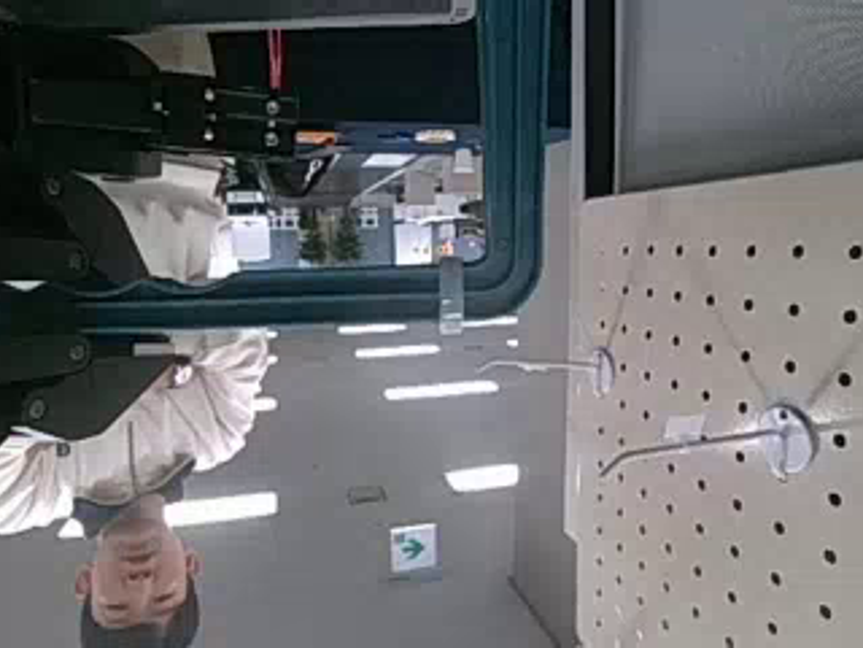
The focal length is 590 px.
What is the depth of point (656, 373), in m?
0.397
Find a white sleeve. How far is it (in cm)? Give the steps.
Location: (214, 400)
Endpoints: (171, 399), (252, 399)
Apparent size = 252 - 171 = 81 px
Physical size ≈ 13.6 cm
Depth = focal length * physical size / apparent size = 590 * 13.6 / 81 = 99.1 cm
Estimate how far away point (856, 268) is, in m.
0.256
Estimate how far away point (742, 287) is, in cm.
31.9
